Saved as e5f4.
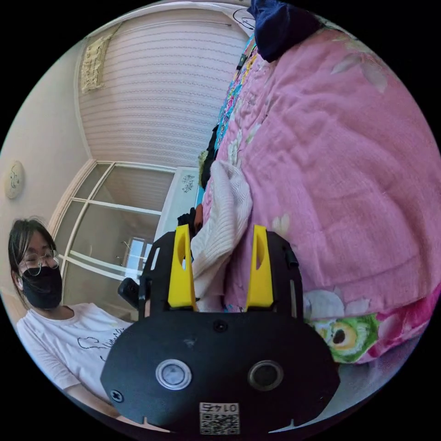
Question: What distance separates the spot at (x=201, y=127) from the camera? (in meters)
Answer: 1.56 meters

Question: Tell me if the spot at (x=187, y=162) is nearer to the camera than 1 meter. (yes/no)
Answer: no

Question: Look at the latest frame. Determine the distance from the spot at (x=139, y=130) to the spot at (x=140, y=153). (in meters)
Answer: 0.46 meters

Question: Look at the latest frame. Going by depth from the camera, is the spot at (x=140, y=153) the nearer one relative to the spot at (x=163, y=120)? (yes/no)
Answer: no

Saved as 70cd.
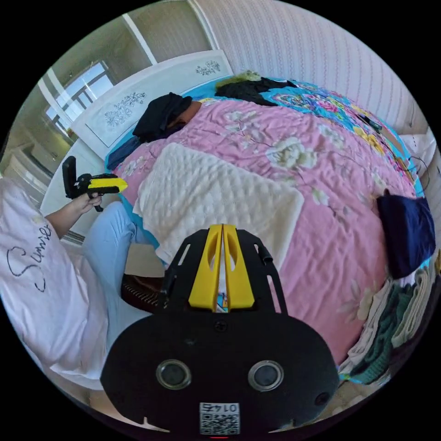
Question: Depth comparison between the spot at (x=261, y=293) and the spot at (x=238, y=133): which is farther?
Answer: the spot at (x=238, y=133)

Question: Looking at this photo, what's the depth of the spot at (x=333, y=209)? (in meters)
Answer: 0.25 meters

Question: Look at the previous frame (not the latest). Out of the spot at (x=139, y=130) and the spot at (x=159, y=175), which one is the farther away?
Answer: the spot at (x=159, y=175)

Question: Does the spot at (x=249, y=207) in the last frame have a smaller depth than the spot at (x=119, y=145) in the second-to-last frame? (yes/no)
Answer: yes

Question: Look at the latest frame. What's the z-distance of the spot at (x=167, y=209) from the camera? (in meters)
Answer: 0.35 meters

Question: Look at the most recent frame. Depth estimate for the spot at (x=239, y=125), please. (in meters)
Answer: 0.45 meters

